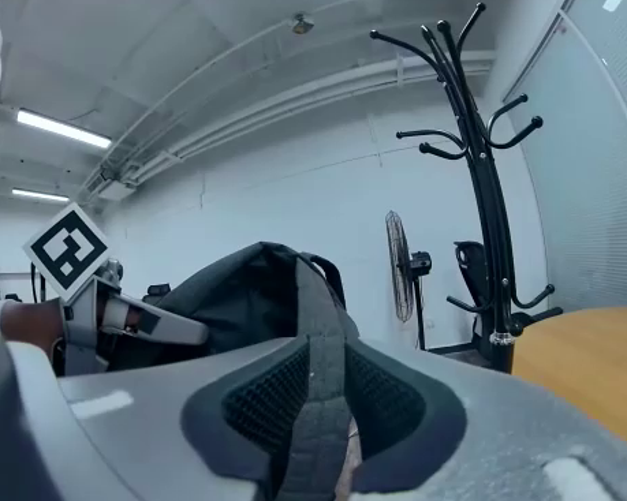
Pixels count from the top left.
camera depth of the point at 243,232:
2.39 m
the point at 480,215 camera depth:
0.33 m
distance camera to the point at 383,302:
1.90 m
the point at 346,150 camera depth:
1.97 m
